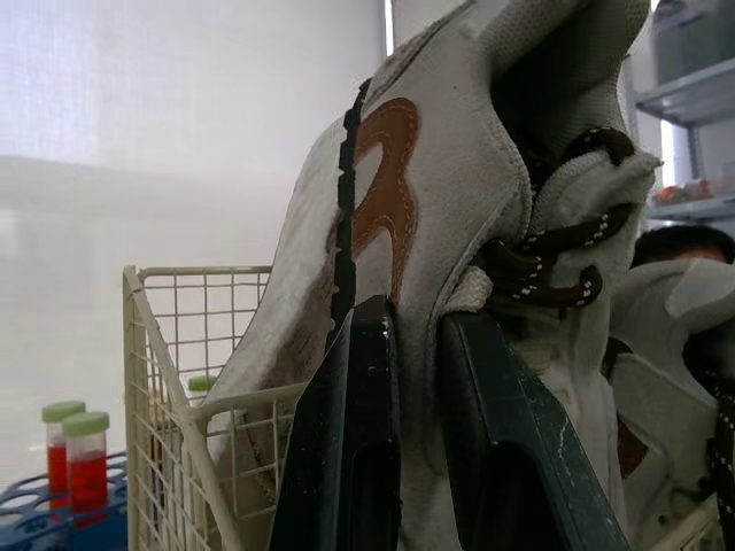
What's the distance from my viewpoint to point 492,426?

Its depth is about 6 cm.

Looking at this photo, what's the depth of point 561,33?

Estimated at 9 cm.

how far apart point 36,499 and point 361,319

Around 45 cm.

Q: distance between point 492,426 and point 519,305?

Looks like 4 cm.

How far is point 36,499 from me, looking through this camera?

38 cm, roughly.

